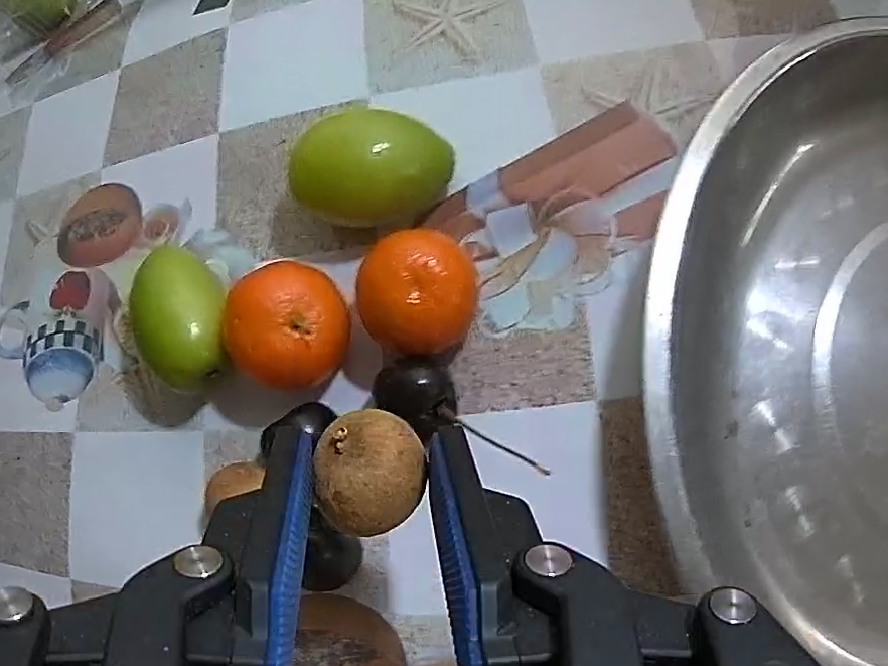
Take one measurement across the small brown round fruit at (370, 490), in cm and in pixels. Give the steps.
Actual span ≈ 2.7 cm
Edge pixels: (365, 409), (373, 535)
Apparent span = sqrt((373 - 365)^2 + (535 - 409)^2) = 126 px
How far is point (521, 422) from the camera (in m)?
0.18
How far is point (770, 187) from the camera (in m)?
0.16
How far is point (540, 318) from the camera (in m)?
0.19
